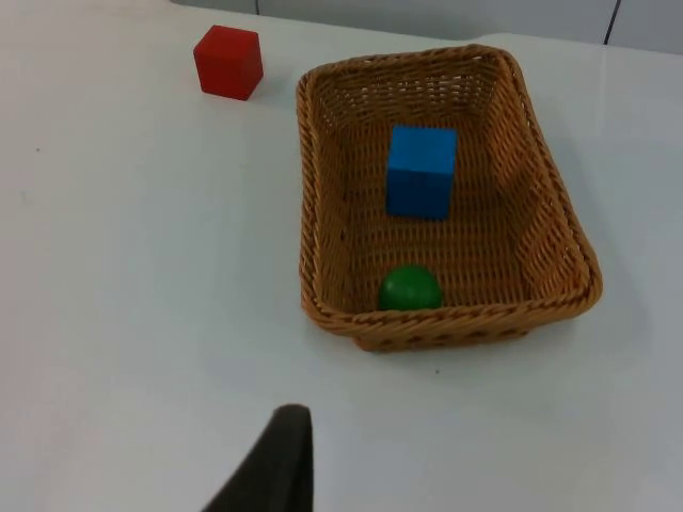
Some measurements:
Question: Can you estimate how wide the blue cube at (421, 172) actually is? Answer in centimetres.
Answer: 4.9 centimetres

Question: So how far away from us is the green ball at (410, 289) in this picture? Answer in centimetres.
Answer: 43.4 centimetres

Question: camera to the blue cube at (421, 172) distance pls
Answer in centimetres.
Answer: 48.5 centimetres

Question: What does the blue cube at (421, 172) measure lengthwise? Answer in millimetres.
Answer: 70 millimetres

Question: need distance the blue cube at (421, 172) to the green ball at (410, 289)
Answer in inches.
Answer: 4.0 inches

